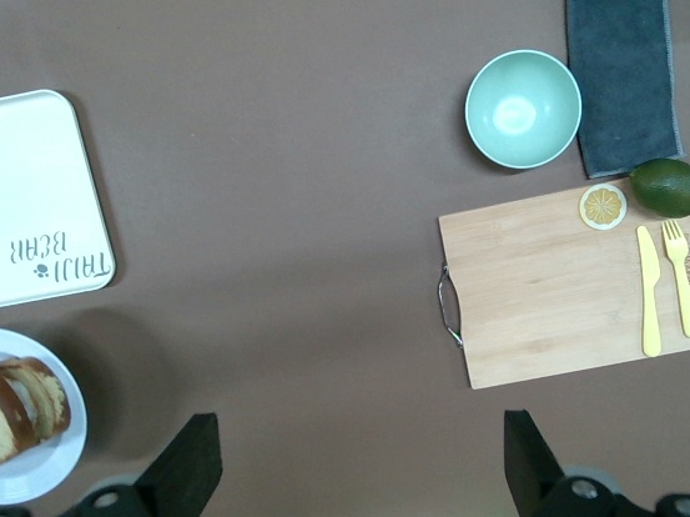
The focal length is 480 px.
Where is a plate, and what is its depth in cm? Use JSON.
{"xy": [44, 472], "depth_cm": 59.4}
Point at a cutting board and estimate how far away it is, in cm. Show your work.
Position in the image: (574, 285)
Endpoints: (565, 191), (598, 368)
Apparent span = sqrt((598 - 565)^2 + (368 - 191)^2) = 180 px
Actual span: about 23.8 cm
Depth = focal length * actual span / apparent span = 480 * 23.8 / 180 = 63.5 cm
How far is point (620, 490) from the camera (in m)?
0.663
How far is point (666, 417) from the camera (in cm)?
64.8
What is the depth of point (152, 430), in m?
0.677
